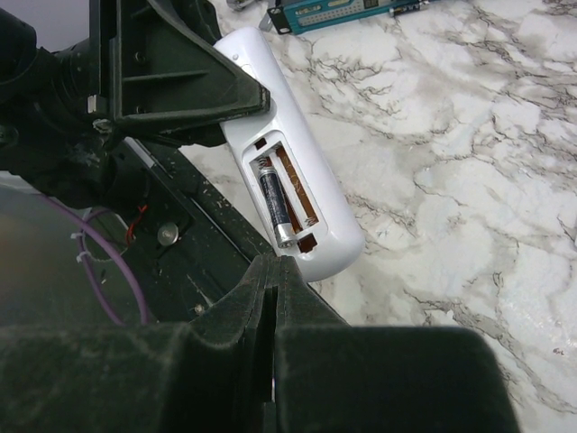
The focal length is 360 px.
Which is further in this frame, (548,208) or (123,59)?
(548,208)

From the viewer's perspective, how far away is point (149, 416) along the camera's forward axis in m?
0.029

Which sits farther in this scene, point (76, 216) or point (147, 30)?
point (76, 216)

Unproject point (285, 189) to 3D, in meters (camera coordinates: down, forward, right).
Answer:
(-0.014, 0.179, -0.003)

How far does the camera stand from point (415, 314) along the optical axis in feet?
1.067

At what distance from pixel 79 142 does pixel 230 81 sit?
0.232 metres

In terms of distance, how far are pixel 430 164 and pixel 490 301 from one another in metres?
0.139

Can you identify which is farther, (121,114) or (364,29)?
(364,29)

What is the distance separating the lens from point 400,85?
1.256 ft

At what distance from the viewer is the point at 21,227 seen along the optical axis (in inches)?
20.74

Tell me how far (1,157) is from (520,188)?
44.2cm

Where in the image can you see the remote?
[315,171]

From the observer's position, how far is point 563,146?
31.6 centimetres

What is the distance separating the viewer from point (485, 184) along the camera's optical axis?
33.1cm

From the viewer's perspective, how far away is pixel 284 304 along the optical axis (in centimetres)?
9.1

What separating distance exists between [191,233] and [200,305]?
8.7 cm

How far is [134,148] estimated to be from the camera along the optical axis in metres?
0.484

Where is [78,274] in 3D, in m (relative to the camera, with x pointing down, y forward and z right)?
(0.075, 0.467, -0.282)
